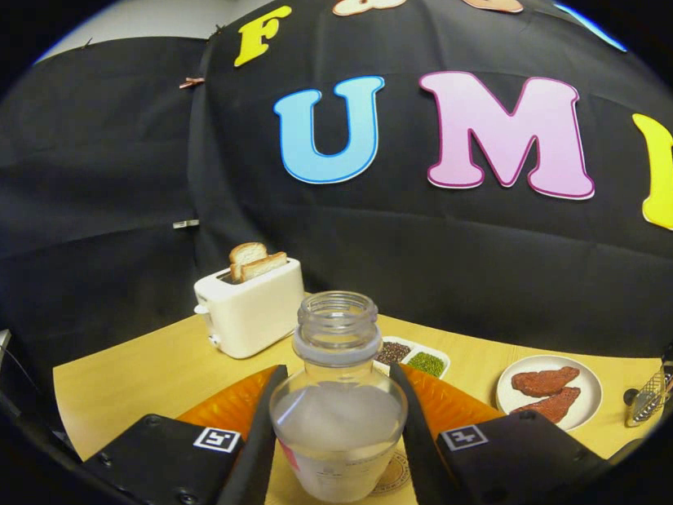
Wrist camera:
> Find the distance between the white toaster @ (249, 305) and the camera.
44.1 centimetres.
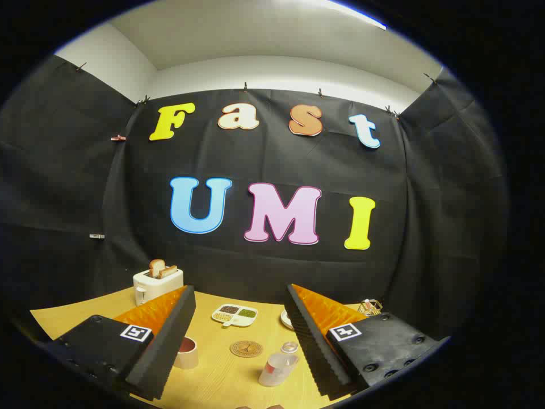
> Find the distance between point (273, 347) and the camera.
39.5 centimetres.
